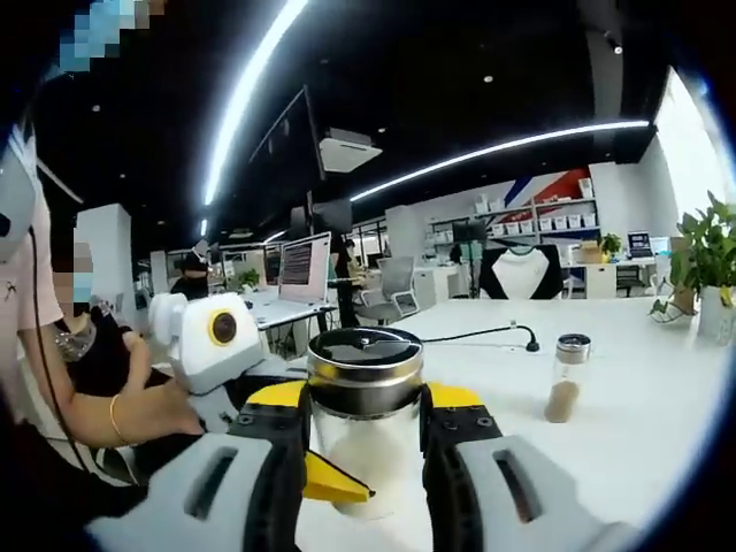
### depth from camera for the upright seasoning bottle at 363,403
A. 0.15 m B. 0.09 m C. 0.05 m
B

### Distance of the spot at 251,139 from the lens?
A. 0.71 m B. 2.60 m C. 1.36 m
B

### the depth at the spot at 432,381?
A. 0.44 m B. 0.65 m C. 0.30 m D. 0.97 m
A

### Please tell me the depth of the spot at 561,183 as seen from the camera.
A. 5.79 m B. 3.39 m
B

### I'm trying to tell which is farther from the camera, the spot at 307,391 or the spot at 422,225.
A. the spot at 307,391 B. the spot at 422,225
B

### Could you tell me how far apart the spot at 424,405 and the upright seasoning bottle at 363,403 really are?
A. 0.03 m B. 0.01 m
A

### Could you estimate how far the spot at 469,294 is from the camera?
A. 4.01 m B. 6.46 m
A

### Compute the depth of the spot at 424,405 in camera coordinates.
A. 0.32 m B. 0.05 m C. 0.09 m D. 0.17 m
C

